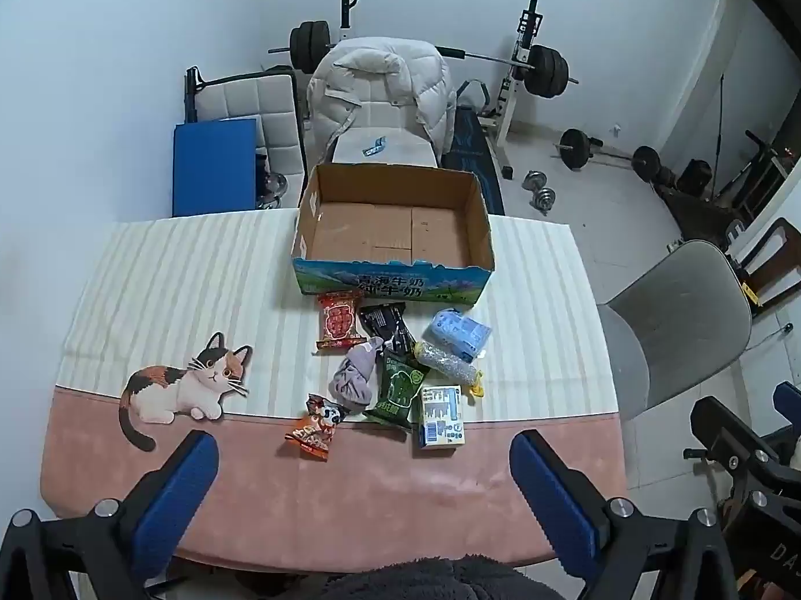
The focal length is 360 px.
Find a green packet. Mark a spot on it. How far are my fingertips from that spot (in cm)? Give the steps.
Where the fingertips would meet: at (362, 419), depth ≈ 13.1 cm
Green packet: at (401, 378), depth ≈ 51.7 cm
Ahead = object depth - fingertip depth = 51.7 - 13.1 = 38.6 cm
Right of the fingertips ≈ 5.6 cm
Down from the fingertips ≈ 4.0 cm
Total distance = sqrt(ahead^2 + right^2 + down^2) = sqrt(38.6^2 + 5.6^2 + 4.0^2) = 39.2 cm
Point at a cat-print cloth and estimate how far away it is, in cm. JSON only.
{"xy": [170, 282], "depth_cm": 64.4}
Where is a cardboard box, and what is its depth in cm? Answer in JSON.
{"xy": [382, 229], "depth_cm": 68.4}
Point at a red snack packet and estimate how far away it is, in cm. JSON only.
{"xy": [340, 305], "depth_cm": 58.9}
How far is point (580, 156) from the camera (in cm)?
173.6
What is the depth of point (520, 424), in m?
0.522
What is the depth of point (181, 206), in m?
0.975
